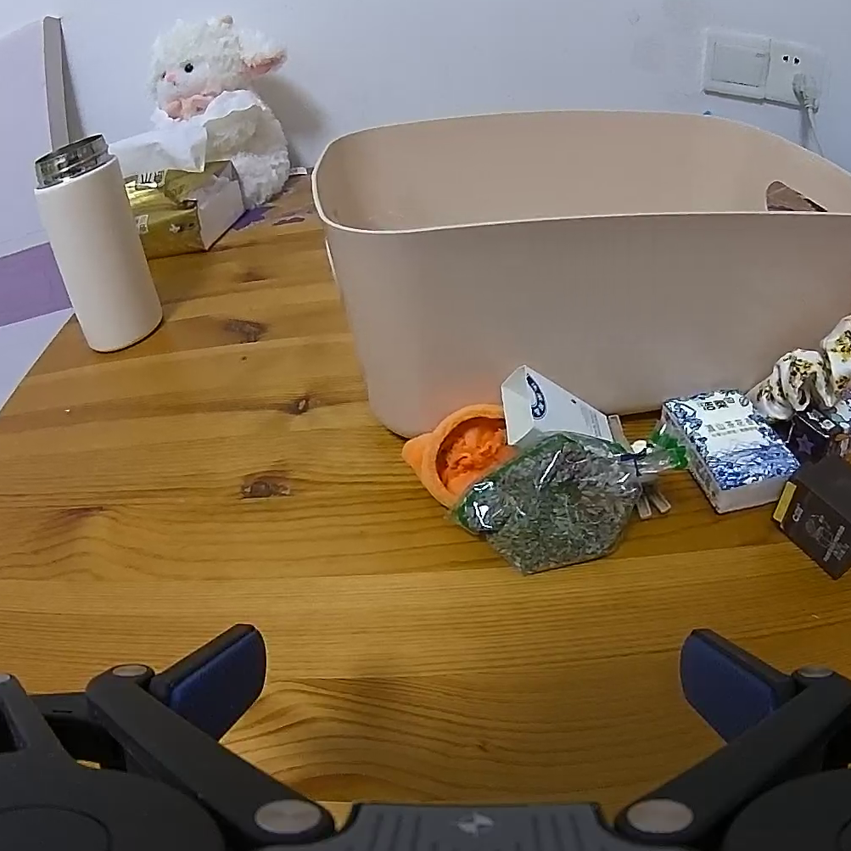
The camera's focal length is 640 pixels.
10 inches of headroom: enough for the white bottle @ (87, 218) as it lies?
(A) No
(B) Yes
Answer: B
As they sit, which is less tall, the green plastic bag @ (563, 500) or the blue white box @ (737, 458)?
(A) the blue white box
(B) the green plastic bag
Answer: A
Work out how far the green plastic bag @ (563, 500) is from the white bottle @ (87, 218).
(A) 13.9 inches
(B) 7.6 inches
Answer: A
